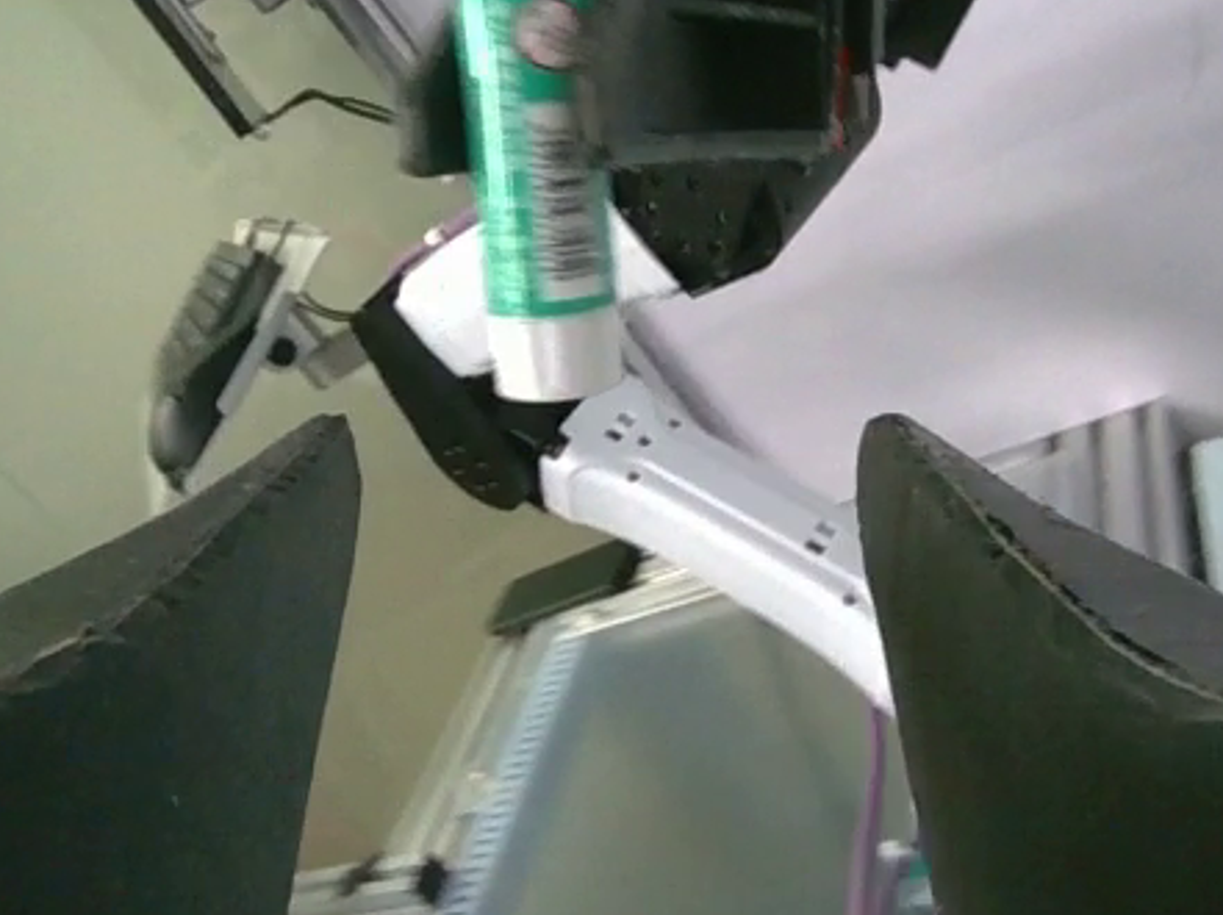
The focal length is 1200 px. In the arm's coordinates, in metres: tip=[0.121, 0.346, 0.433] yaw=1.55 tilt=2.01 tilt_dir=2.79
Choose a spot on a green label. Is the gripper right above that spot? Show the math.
Green label: at (544, 239)
Going straight down, the gripper lands: below the image
Error right in the image ~ 0.005 m
Error up in the image ~ 0.021 m
Image right, in the arm's axes = (cos(yaw), sin(yaw)) = (cos(1.55), sin(1.55)) = (0.021, 1.000)
Image up, in the arm's axes = (-sin(yaw), cos(yaw)) = (-1.000, 0.021)
Move = error right * image right + error up * image up = 0.005 * (0.021, 1.000) + 0.021 * (-1.000, 0.021) = (-0.021, 0.005) m
Goal = tip + move = (0.121, 0.346) + (-0.021, 0.005) = (0.100, 0.351) m
Length of the move = sqrt((-0.021)**2 + 0.005**2) = 0.022 m
Lined up (within 0.02 m)? 0.022 >= 0.02, so no
